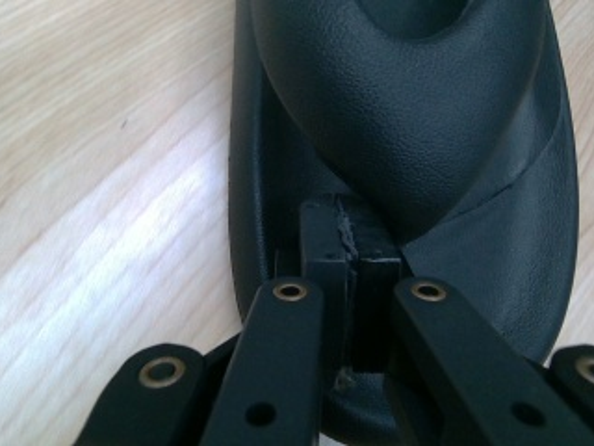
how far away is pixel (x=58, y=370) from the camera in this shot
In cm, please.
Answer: Approximately 10.2 centimeters.
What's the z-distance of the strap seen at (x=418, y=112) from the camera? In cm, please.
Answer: The strap seen at (x=418, y=112) sits about 7.8 centimeters away.
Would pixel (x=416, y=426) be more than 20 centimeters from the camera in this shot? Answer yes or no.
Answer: No.
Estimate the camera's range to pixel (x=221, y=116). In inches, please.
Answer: About 5.1 inches from the camera.
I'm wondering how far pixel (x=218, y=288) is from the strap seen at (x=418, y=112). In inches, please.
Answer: That's roughly 2.9 inches.
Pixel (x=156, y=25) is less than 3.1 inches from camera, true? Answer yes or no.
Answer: No.
